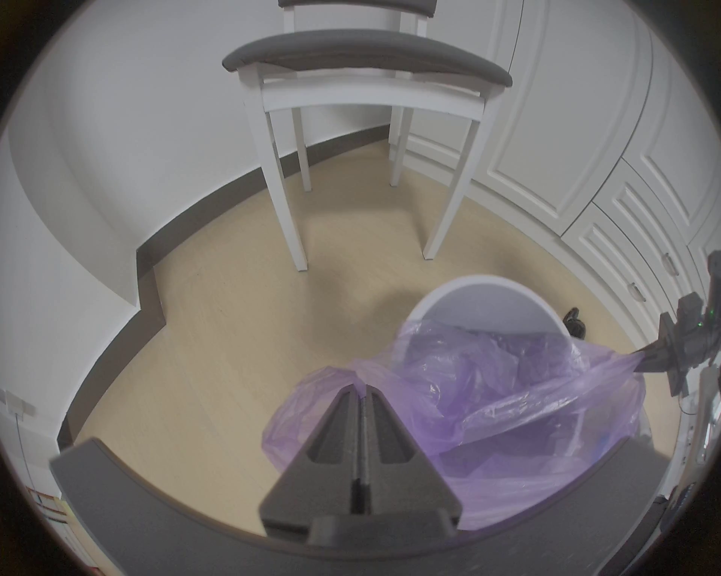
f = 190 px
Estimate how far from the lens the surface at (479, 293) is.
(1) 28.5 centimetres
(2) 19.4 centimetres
2
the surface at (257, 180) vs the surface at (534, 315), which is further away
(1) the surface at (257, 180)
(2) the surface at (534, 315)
1
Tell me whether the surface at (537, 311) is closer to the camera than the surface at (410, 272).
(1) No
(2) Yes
2
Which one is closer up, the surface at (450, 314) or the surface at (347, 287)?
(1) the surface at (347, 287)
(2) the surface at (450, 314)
2
